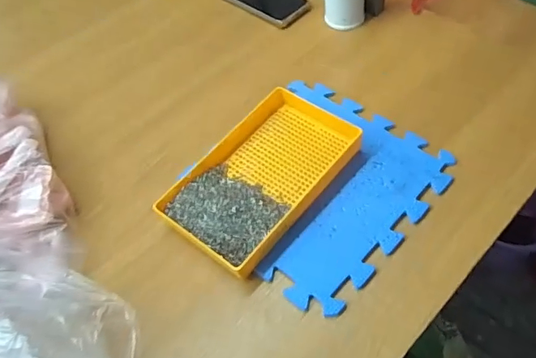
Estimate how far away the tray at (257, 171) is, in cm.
62.2
